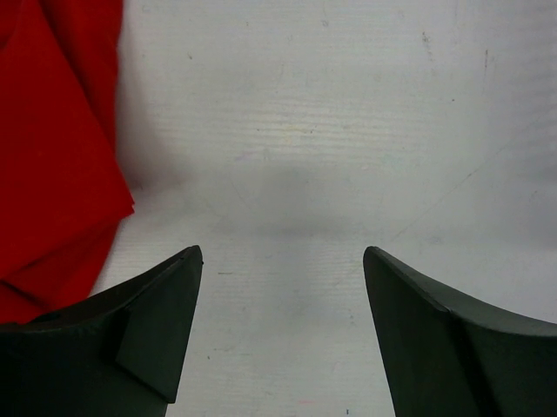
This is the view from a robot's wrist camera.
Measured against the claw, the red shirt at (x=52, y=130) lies left.
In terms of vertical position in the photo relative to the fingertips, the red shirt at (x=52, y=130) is further up.
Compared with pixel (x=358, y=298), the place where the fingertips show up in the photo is higher.
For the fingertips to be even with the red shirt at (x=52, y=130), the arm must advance 7.2cm.
